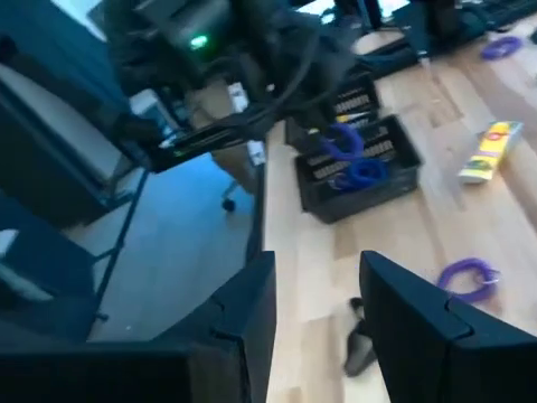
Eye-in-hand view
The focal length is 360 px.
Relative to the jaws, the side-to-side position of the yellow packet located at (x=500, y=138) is 23.8 cm to the right.
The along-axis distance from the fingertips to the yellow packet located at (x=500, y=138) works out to 33.0 cm.
